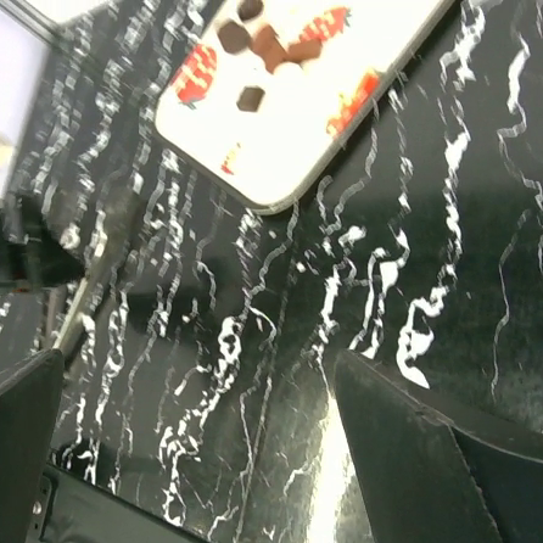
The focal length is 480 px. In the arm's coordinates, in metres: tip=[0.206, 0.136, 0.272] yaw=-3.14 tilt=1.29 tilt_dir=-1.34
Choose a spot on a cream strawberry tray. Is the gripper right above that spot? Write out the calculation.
Cream strawberry tray: pixel (283, 76)
Where the gripper would land: (419, 419)
Error right in the picture ≈ -0.079 m
Error up in the picture ≈ 0.354 m
Picture right, in the arm's axes = (cos(yaw), sin(yaw)) = (cos(-3.14), sin(-3.14)) = (-1.000, -0.002)
Picture up, in the arm's axes = (-sin(yaw), cos(yaw)) = (0.002, -1.000)
Move = error right · picture right + error up · picture up = -0.079 · (-1.000, -0.002) + 0.354 · (0.002, -1.000) = (0.080, -0.354) m
Goal = tip + move = (0.206, 0.136) + (0.080, -0.354) = (0.286, -0.218) m
Distance to move = √(0.080² + (-0.354)²) = 0.363 m
Lined up (within 0.02 m)? 0.363 ≥ 0.02, so no
